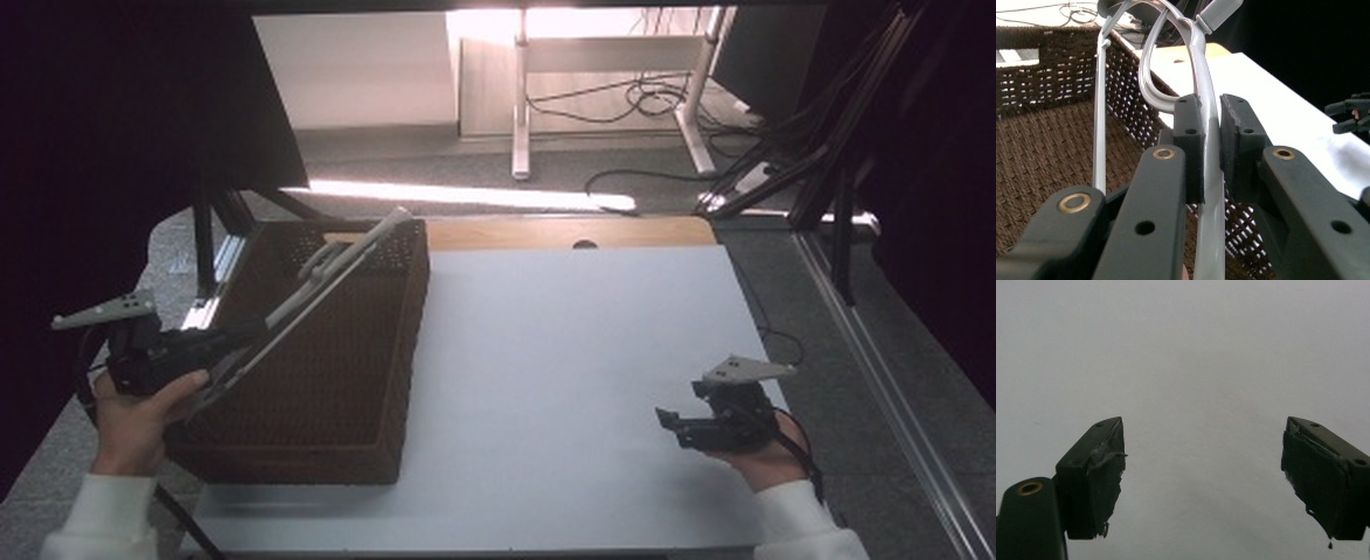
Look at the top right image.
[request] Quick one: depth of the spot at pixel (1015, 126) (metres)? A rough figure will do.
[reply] 0.33
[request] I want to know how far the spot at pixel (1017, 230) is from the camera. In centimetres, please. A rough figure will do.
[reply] 25
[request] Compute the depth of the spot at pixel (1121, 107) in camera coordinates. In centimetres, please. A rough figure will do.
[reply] 39
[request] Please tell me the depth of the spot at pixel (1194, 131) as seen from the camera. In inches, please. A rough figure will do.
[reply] 4
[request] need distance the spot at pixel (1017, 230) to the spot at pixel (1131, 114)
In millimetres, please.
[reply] 196
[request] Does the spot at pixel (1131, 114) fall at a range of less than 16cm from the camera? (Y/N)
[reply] N.
